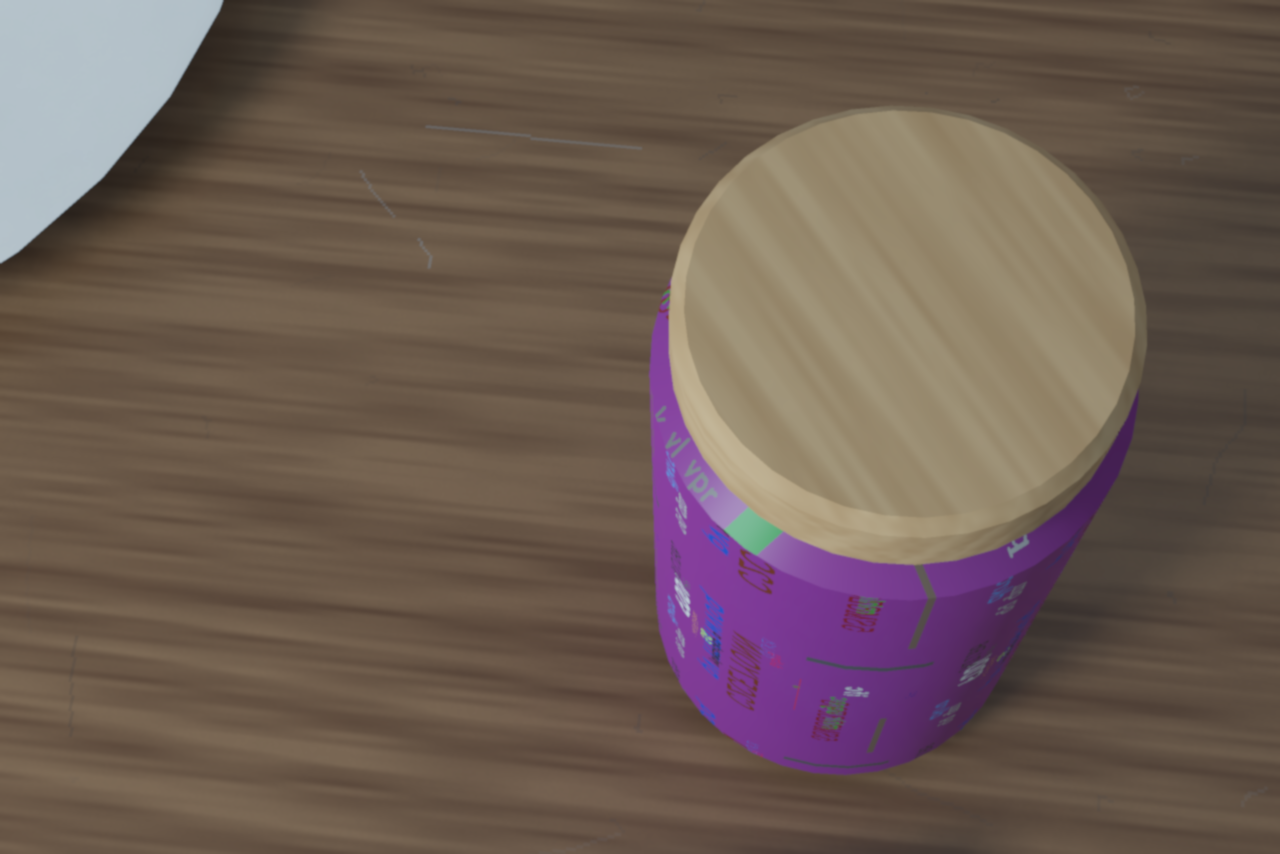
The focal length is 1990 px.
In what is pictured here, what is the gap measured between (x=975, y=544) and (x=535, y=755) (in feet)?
0.473

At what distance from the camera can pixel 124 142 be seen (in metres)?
0.410

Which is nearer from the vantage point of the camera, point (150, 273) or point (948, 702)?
point (948, 702)

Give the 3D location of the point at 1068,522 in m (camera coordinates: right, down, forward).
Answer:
(0.058, 0.013, 0.270)

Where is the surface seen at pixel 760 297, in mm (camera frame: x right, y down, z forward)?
(16, -17, 263)

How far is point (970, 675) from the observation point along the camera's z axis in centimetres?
32.1

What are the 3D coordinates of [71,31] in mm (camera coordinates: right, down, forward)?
(-123, -85, 428)

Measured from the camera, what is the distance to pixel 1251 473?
0.398 m

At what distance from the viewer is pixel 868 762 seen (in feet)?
1.189

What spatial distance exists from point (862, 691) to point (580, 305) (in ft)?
0.426

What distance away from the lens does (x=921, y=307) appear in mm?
262

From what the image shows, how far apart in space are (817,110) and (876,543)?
0.637ft

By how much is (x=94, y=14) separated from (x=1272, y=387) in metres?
0.261

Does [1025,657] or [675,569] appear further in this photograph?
[1025,657]

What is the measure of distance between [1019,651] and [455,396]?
12.4 centimetres

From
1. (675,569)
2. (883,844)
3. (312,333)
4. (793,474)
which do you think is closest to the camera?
(793,474)

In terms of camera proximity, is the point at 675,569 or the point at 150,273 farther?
the point at 150,273

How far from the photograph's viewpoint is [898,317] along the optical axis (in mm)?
262

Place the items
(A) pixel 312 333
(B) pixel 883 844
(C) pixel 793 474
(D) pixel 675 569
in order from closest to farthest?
(C) pixel 793 474 → (D) pixel 675 569 → (B) pixel 883 844 → (A) pixel 312 333

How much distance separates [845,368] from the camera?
0.259m

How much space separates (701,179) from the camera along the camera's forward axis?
425mm

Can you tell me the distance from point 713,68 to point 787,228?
0.578 feet

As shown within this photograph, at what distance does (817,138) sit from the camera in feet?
0.893
